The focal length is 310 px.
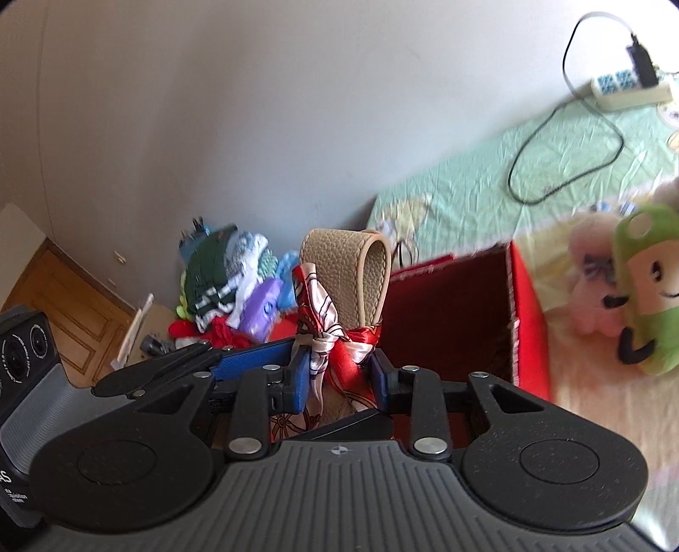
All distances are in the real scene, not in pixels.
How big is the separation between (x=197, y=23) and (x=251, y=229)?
2.136 feet

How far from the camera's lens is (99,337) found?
188.6 cm

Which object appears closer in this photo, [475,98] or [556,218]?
[556,218]

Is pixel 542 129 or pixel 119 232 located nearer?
pixel 542 129

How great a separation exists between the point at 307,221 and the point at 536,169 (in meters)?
0.628

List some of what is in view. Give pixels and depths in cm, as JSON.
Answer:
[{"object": "tan strap", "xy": [346, 272], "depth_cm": 13.1}, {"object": "red box", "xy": [524, 306], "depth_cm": 18.9}, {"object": "knotted scarf", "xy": [335, 340], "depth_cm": 12.9}]

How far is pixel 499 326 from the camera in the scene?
28.5 centimetres

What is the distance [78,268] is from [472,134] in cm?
264.8

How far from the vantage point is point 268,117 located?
25.40 inches

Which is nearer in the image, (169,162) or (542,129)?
(542,129)

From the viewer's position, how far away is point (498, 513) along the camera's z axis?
37mm

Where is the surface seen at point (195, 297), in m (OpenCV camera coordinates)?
(-0.397, 0.059, 0.802)

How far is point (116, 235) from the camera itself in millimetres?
1286

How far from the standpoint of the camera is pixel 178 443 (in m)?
0.053

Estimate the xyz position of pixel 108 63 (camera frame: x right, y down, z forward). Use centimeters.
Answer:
(-66.0, -60.2, 55.8)

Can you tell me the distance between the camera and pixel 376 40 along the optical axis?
1.484ft

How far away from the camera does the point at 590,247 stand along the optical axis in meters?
0.221

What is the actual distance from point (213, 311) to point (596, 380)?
0.822 meters
